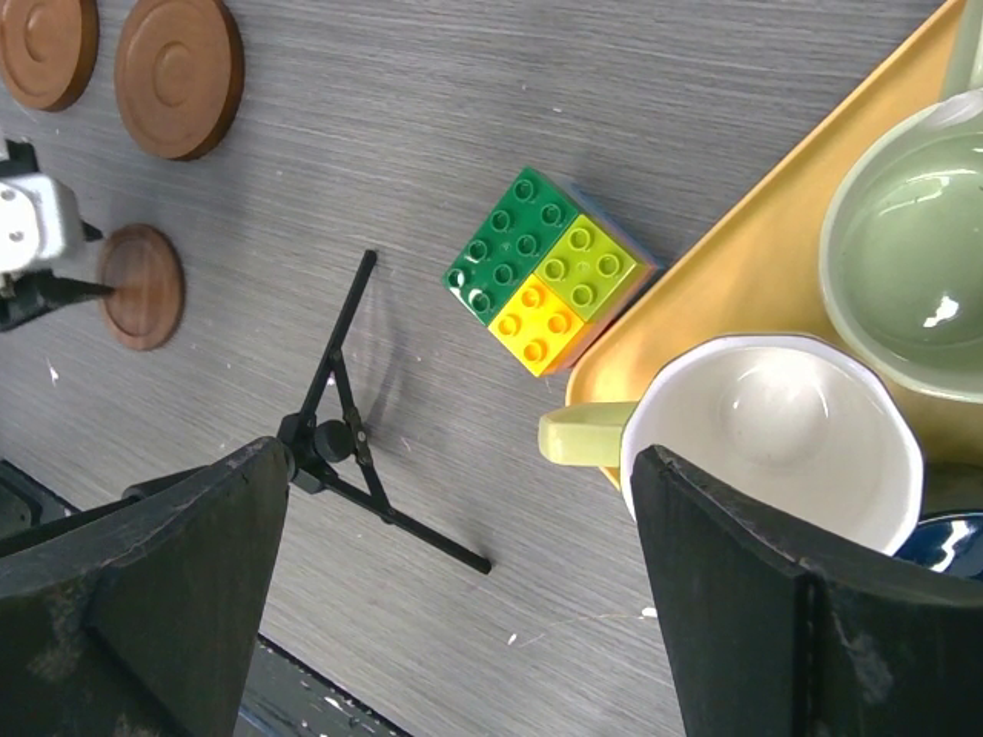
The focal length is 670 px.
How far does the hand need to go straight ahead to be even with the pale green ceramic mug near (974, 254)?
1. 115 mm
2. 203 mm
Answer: 1.
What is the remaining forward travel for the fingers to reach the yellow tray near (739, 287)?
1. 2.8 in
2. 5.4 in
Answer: 2.
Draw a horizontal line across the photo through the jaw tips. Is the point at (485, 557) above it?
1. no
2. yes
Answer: 1.
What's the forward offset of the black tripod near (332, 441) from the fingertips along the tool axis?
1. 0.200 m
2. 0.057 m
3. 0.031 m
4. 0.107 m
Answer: 4.
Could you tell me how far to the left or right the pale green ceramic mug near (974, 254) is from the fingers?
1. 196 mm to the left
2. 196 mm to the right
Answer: 2.
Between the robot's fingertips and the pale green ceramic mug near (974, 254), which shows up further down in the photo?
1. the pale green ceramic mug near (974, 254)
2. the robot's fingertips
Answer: 2.
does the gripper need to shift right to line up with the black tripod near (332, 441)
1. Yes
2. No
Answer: 2.
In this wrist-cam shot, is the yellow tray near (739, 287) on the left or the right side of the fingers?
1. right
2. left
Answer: 1.
